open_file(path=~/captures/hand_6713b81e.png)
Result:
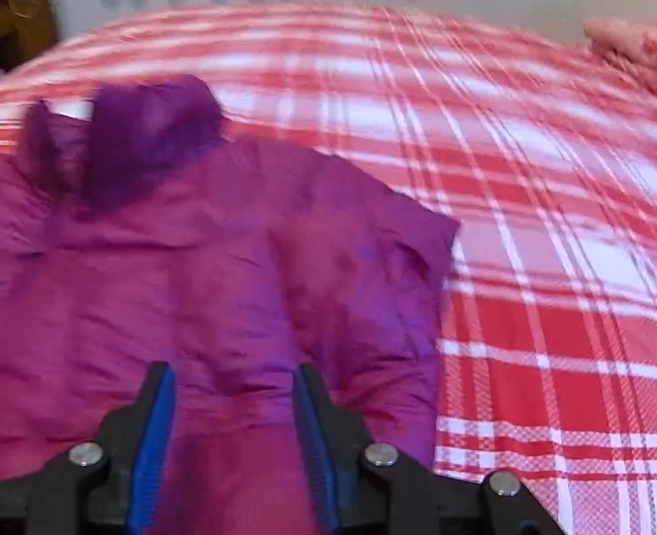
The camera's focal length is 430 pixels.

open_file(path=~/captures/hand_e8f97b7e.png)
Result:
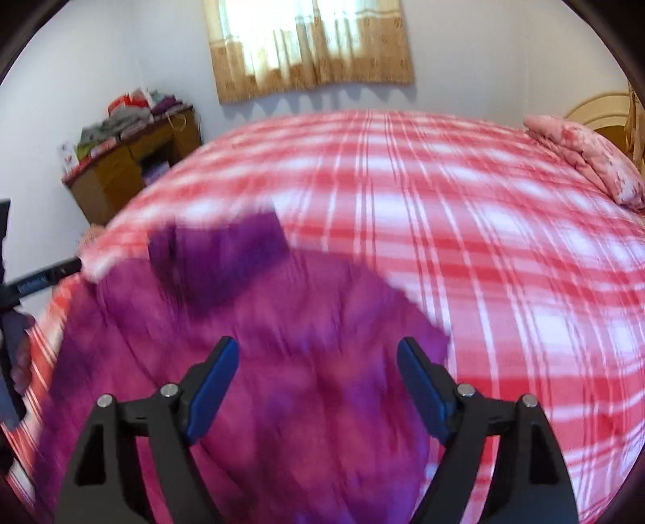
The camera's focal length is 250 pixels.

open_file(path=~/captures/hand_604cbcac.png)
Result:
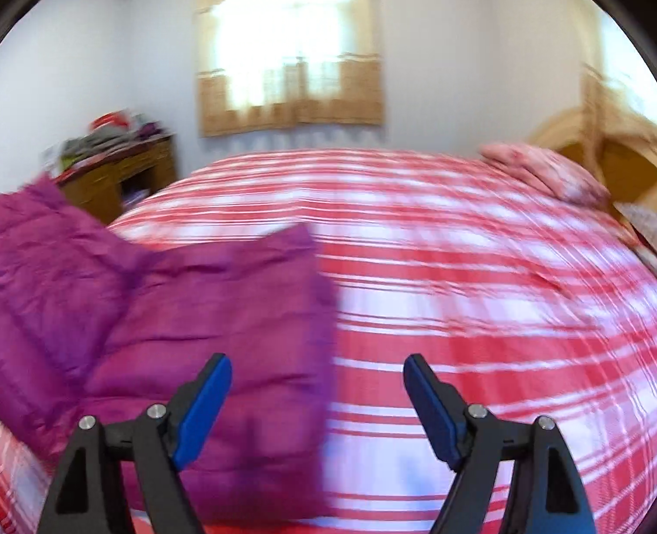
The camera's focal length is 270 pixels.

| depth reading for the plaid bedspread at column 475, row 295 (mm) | 267 |
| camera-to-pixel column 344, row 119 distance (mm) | 1823 |
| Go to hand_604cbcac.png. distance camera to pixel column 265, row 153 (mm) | 1205 |
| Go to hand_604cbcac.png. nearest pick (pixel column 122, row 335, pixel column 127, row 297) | pixel column 122, row 335 |
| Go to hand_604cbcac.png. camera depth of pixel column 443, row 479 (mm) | 116 |
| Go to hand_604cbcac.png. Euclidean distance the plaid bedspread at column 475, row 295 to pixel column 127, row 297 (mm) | 382 |
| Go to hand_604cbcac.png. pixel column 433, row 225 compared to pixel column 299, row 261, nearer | pixel column 299, row 261 |
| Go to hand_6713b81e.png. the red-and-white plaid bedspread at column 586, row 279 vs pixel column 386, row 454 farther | red-and-white plaid bedspread at column 586, row 279 |
